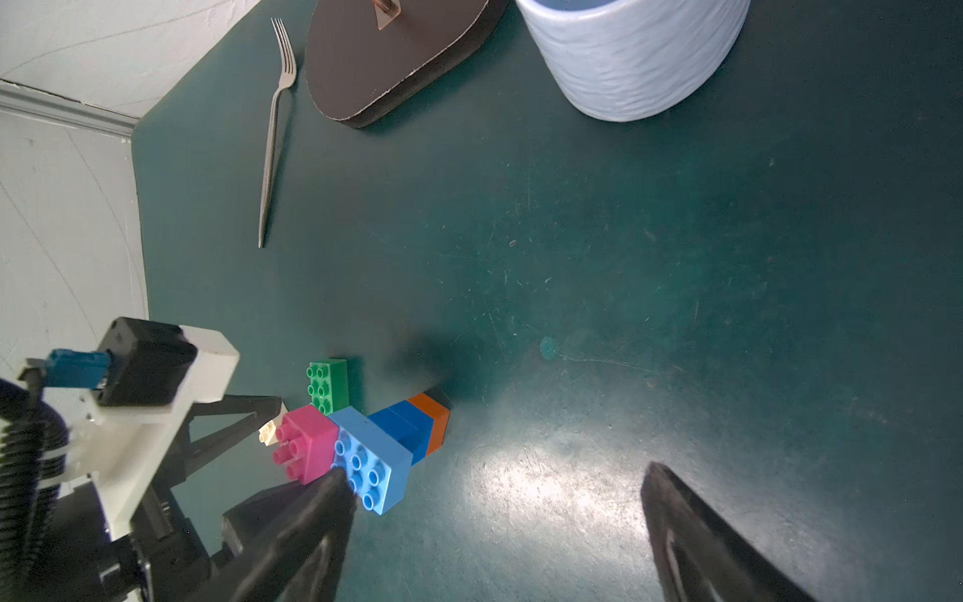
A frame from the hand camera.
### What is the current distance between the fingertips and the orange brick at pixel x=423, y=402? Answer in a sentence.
The distance separating the orange brick at pixel x=423, y=402 from the fingertips is 18.7 cm.

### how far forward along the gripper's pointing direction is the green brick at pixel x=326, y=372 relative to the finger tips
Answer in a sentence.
In the gripper's forward direction, the gap from the tips to the green brick at pixel x=326, y=372 measures 19.7 cm.

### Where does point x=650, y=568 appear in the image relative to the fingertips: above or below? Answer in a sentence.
Point x=650, y=568 appears below the fingertips in the image.

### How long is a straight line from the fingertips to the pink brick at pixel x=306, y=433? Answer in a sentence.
The pink brick at pixel x=306, y=433 lies roughly 16.6 cm from the fingertips.

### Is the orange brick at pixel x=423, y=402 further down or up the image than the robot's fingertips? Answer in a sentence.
In the image, the orange brick at pixel x=423, y=402 appears further up.

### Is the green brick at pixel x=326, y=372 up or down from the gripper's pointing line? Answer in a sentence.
To aim directly at the green brick at pixel x=326, y=372, the end effector must shift, in its own frame, down.

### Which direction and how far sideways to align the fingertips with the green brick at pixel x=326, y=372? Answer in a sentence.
The left-right offset of the green brick at pixel x=326, y=372 with respect to the end effector is 15.9 cm left.

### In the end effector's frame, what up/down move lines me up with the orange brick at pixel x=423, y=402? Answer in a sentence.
In the gripper's own frame, the vertical correction needed to align with the orange brick at pixel x=423, y=402 is 10.6 cm down.

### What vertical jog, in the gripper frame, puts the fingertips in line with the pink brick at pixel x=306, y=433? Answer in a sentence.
The up/down move of the end effector in its own frame that lines it up with the pink brick at pixel x=306, y=433 is 7.9 cm down.

